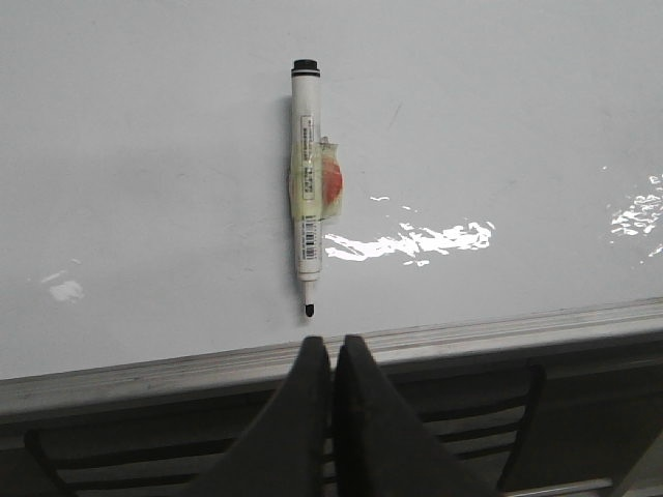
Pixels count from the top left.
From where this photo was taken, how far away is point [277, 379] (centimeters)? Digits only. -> 29.0
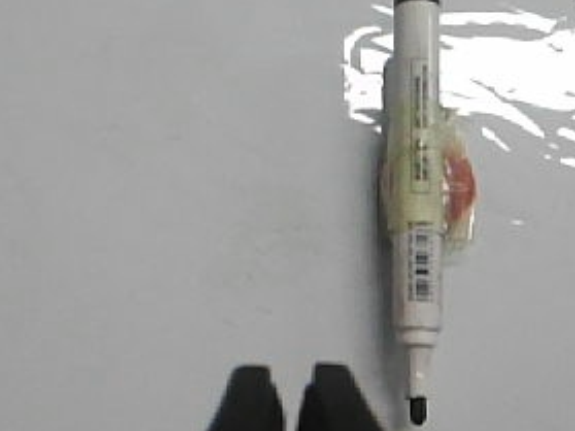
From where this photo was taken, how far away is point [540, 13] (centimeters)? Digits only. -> 35.4
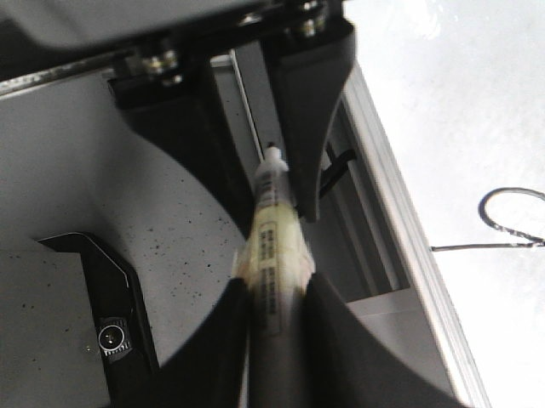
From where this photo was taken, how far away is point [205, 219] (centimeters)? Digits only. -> 110.9
